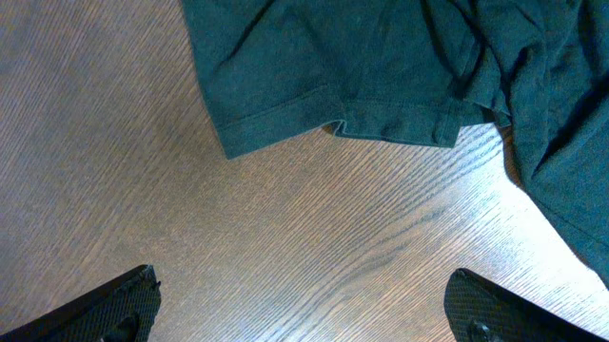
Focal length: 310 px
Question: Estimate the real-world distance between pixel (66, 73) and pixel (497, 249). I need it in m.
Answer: 0.339

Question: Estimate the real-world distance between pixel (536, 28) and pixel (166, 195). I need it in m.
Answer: 0.266

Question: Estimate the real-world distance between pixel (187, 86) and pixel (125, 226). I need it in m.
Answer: 0.126

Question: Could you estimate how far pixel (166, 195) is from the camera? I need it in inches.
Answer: 9.4

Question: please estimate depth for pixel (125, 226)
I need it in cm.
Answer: 25.0

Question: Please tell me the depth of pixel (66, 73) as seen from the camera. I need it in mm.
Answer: 228

